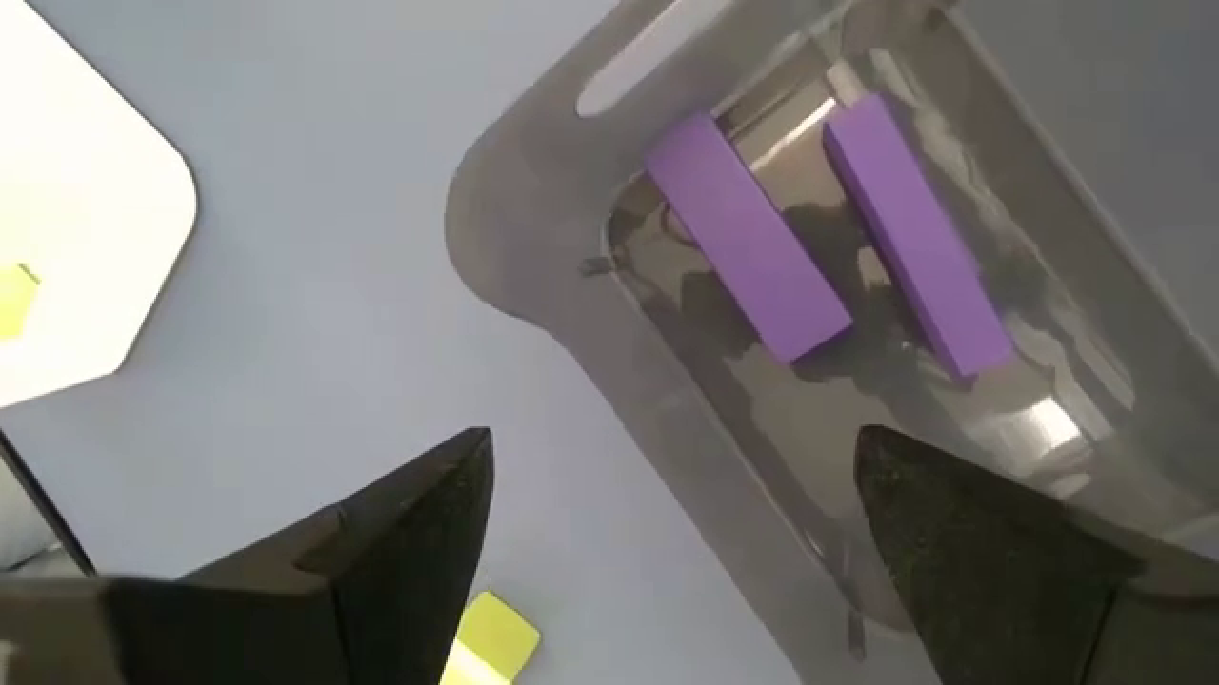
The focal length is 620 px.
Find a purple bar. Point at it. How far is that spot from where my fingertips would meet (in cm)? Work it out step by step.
Where the fingertips would meet: pixel (671, 450), depth ≈ 10.9 cm
Purple bar: pixel (768, 273), depth ≈ 18.0 cm
Ahead = object depth - fingertip depth = 18.0 - 10.9 = 7.1 cm
Right of the fingertips ≈ 3.5 cm
Down from the fingertips ≈ -4.0 cm
Straight-line distance = √(ahead² + right² + down²) = √(7.1² + 3.5² + (-4.0)²) = 8.9 cm
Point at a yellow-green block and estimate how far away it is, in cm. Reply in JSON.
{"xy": [19, 284], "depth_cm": 28.8}
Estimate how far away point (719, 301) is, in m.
0.20
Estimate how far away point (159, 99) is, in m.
0.26
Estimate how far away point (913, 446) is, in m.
0.09
